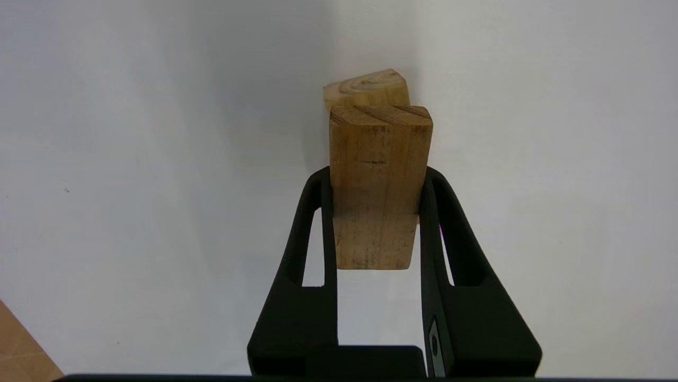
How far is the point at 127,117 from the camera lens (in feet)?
0.712

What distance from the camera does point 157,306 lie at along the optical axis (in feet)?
0.903

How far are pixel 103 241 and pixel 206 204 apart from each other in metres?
0.082

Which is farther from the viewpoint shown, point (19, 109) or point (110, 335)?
point (110, 335)

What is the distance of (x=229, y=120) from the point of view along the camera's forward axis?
224mm

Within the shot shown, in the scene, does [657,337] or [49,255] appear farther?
[657,337]

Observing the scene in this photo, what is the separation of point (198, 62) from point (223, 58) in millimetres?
15

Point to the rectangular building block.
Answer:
[377,197]

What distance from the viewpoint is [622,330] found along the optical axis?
0.315m

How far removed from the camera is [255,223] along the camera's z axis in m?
0.255

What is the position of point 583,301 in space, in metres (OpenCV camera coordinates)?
(0.214, 0.096, 0.298)

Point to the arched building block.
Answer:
(367, 87)

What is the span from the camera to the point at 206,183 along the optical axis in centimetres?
24.0

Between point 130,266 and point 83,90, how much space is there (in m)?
0.129

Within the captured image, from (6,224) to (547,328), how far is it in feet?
1.433

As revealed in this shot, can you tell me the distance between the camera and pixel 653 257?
282 mm

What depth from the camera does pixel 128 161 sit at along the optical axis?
22.8cm

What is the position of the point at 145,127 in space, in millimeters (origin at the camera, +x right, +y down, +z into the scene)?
(-126, -42, 221)

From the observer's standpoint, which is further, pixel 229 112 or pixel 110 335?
pixel 110 335
